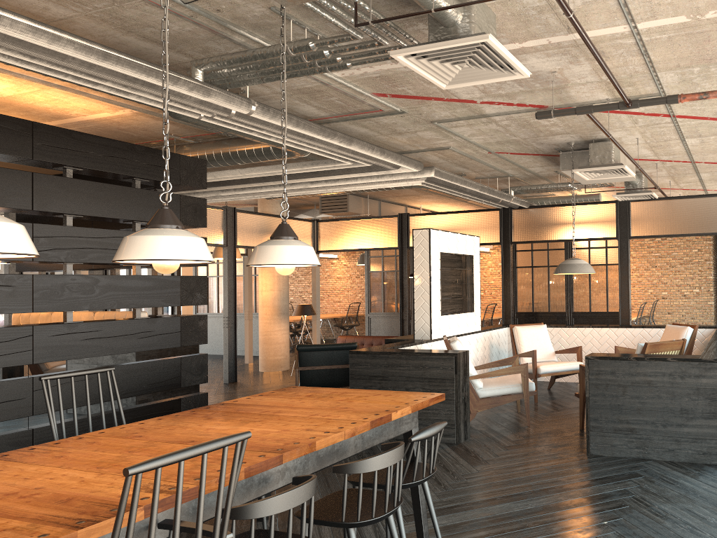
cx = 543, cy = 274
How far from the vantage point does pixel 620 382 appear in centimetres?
480

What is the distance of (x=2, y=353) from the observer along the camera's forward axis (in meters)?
4.20

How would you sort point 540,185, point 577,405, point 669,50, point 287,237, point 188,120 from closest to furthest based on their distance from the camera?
1. point 287,237
2. point 669,50
3. point 188,120
4. point 577,405
5. point 540,185

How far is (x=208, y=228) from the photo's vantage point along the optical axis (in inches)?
346

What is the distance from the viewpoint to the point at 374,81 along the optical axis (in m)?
4.71

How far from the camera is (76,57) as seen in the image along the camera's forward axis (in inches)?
123

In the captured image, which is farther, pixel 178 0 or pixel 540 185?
pixel 540 185

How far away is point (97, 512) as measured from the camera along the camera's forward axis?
171 centimetres

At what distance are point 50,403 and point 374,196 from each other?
26.3ft

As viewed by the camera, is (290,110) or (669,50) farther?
(290,110)

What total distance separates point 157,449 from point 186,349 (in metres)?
3.76

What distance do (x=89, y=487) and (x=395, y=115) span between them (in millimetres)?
4352

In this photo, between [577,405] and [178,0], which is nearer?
[178,0]

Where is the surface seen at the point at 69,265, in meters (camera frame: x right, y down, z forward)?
(-3.85, -0.07, 4.74)

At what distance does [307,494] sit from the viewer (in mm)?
2105

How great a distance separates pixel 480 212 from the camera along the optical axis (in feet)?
32.4

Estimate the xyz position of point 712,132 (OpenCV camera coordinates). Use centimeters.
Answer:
(189, -159, 653)

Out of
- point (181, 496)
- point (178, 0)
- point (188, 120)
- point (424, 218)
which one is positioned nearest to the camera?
point (181, 496)

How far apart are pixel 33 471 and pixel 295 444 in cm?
88

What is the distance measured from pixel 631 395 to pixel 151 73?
3.98 metres

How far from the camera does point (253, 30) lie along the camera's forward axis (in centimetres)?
374

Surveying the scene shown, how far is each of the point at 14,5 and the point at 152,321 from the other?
9.16 feet

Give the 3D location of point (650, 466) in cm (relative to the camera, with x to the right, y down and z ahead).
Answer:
(85, 149, 455)
